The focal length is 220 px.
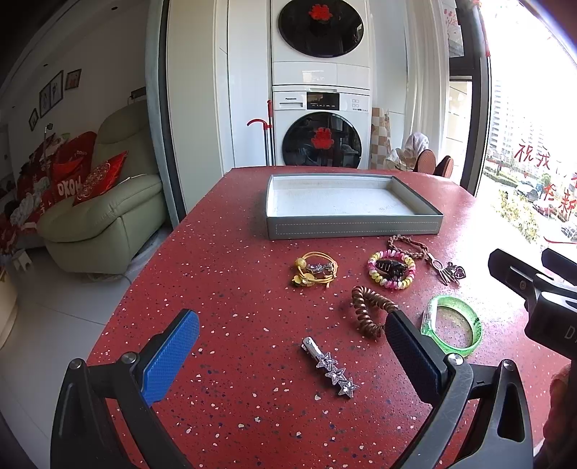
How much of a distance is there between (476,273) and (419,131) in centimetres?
120.7

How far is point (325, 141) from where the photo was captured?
1.23 m

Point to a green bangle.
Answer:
(453,330)

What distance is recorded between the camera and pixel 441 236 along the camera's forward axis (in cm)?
31.8

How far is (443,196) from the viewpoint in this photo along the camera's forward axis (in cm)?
47.8

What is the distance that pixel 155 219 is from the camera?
108.4cm

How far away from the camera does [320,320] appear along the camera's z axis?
0.661 feet

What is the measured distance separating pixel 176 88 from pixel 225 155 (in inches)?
18.73

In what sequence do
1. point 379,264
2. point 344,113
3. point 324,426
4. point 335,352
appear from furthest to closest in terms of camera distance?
1. point 344,113
2. point 379,264
3. point 335,352
4. point 324,426

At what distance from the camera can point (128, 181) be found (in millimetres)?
867

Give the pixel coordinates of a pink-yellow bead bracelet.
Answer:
[391,269]

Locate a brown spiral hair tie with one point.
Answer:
(368,310)

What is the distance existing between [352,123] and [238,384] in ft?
4.56

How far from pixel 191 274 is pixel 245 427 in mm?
198

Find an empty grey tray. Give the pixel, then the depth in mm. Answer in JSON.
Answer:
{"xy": [355, 228], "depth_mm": 311}

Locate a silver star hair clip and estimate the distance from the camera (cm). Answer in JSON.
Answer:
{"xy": [330, 366], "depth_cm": 15.2}

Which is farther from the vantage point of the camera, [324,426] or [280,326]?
[280,326]

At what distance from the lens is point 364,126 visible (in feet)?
3.87

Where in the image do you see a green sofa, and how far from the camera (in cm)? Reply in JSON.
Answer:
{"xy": [101, 213], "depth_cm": 68.4}

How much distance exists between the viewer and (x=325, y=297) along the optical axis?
22.6 centimetres

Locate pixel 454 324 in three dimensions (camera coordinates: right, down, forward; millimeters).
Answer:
(172, 82, 178)

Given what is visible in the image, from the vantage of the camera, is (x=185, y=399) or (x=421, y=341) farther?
(x=185, y=399)

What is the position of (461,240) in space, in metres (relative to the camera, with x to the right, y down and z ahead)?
(0.300, -0.011, 0.308)
